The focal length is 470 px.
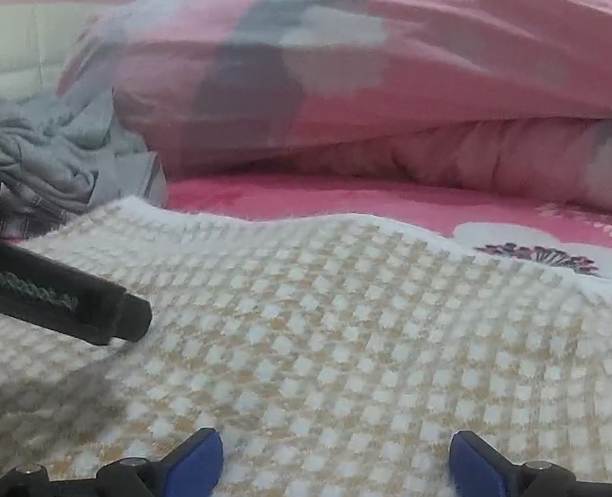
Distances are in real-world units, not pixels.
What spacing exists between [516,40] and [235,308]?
45.8cm

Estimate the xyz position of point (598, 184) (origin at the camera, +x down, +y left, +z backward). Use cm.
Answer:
(-9.6, -36.7, -52.9)

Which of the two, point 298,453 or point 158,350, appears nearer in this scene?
point 298,453

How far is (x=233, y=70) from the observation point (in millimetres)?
574

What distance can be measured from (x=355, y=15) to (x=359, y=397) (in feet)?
1.578

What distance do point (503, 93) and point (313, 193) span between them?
0.261 meters

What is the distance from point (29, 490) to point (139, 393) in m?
0.089

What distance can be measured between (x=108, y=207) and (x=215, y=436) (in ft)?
0.943

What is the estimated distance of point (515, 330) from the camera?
0.612 feet

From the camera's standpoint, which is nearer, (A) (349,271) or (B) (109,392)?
(B) (109,392)

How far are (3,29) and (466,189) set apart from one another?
3.850 feet

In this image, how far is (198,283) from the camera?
22.6cm

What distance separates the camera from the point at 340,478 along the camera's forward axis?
0.132 metres

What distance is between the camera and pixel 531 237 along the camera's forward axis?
1.515ft

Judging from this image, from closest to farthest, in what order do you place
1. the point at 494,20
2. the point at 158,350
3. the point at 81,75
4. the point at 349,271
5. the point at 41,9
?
the point at 158,350, the point at 349,271, the point at 494,20, the point at 81,75, the point at 41,9

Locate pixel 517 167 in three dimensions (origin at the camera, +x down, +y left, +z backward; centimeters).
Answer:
(-11.2, -26.8, -57.4)

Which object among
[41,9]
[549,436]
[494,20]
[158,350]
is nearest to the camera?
[549,436]

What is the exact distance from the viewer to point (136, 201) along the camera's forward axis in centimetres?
37.0

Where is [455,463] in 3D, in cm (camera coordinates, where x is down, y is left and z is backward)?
(5.9, -4.2, -12.0)

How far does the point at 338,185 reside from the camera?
24.30 inches

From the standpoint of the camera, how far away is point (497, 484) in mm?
90

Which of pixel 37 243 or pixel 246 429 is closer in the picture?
pixel 246 429

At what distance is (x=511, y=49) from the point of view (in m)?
0.477
